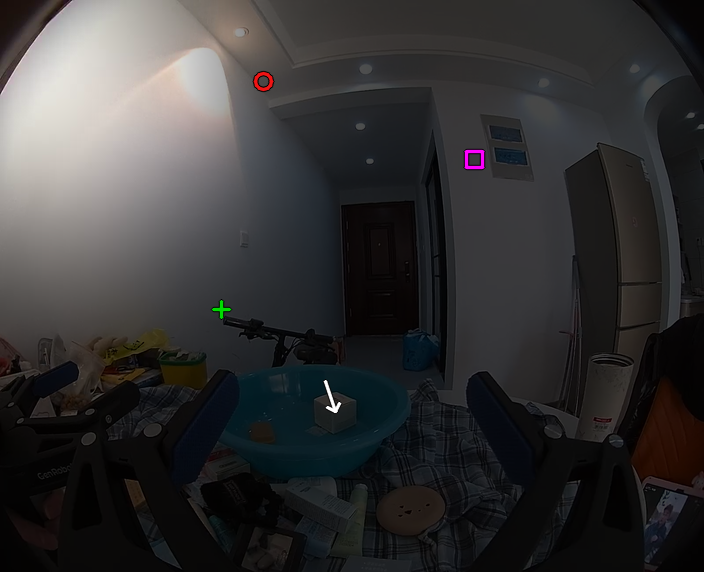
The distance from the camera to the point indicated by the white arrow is 45.3 cm.
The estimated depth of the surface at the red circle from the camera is 143.0 cm.
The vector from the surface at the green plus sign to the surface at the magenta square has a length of 178.2 cm.
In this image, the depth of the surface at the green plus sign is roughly 131.1 cm.
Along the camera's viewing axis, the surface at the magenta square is 148.0 cm out.
